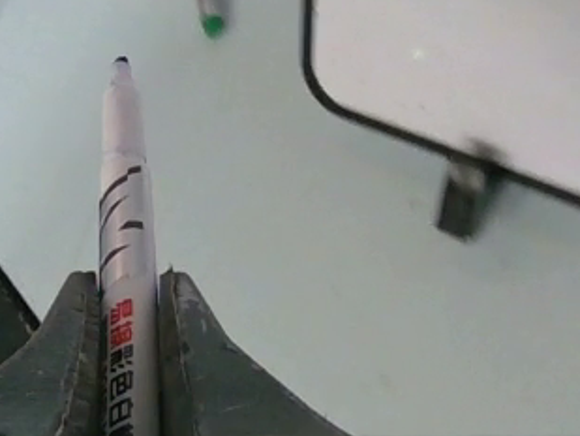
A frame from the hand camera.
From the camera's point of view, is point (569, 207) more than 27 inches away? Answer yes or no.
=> no
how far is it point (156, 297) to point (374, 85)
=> approx. 8.2 inches
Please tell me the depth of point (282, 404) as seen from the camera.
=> approx. 3.4 inches
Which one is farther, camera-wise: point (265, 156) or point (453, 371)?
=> point (265, 156)
